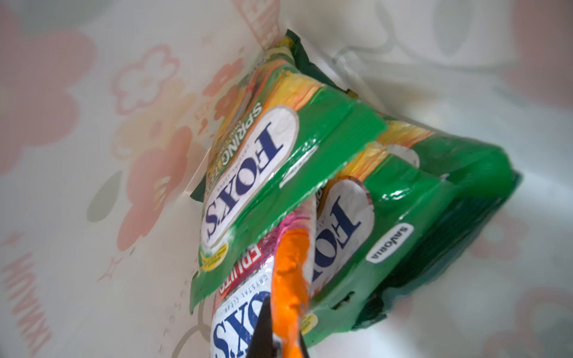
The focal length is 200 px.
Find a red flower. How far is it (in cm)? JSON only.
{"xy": [158, 169], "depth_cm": 15.4}
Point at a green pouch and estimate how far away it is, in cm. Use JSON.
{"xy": [293, 128], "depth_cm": 9.9}
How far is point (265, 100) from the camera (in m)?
0.12
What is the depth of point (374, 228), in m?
0.11
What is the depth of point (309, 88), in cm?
10.0
